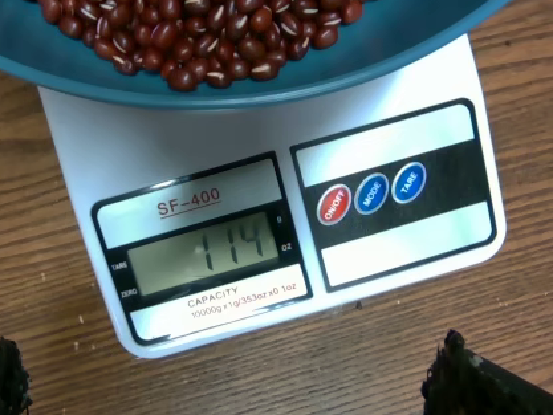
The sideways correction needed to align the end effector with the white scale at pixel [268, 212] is 0.5 inches to the right.
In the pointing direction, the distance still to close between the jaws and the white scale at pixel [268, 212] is 2.7 inches.
